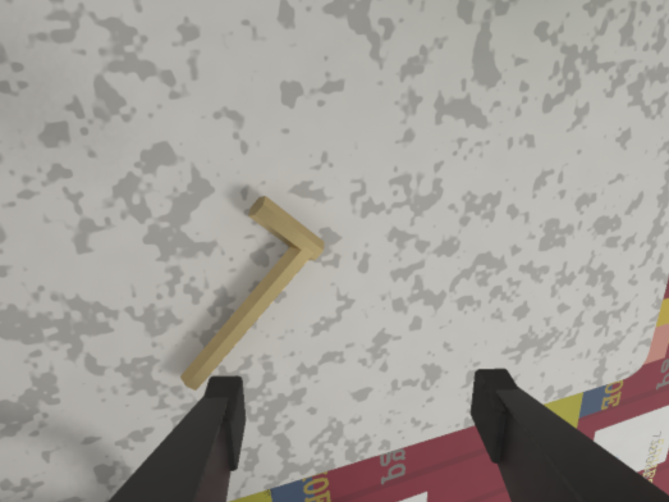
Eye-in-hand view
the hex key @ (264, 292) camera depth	0.179 m
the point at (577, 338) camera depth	0.259 m
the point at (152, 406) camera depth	0.191 m
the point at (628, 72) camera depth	0.205 m
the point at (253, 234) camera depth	0.177 m
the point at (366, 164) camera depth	0.182 m
